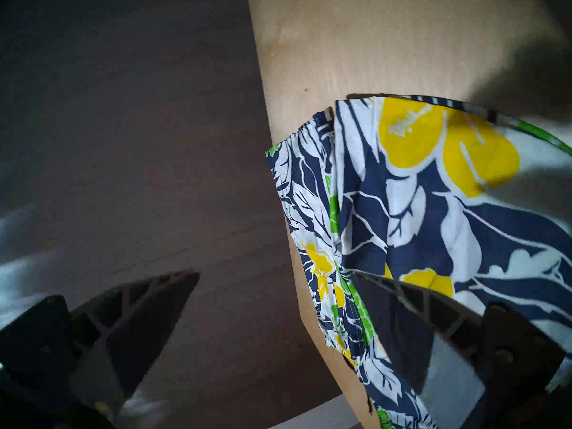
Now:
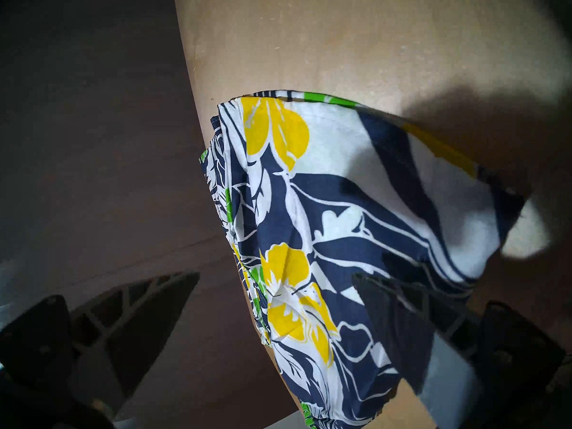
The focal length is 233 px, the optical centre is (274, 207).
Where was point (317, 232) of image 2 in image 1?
[495, 267]
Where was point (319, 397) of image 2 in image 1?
[411, 409]
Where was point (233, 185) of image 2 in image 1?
[345, 193]
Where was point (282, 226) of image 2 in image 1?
[432, 251]
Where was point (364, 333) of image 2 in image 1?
hidden
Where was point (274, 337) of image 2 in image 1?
[378, 355]
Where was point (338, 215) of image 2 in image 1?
[531, 255]
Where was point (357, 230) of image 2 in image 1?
[548, 272]
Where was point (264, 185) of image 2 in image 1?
[416, 205]
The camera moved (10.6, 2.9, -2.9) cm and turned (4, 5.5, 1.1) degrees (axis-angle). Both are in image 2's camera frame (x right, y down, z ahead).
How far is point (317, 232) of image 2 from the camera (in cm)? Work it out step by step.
Same point in image 1: (495, 267)
Lens distortion: too large to triangulate
Depth: about 17.3 cm
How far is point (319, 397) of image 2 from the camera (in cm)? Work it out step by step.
Same point in image 1: (411, 409)
Lens distortion: too large to triangulate
Depth: about 27.6 cm
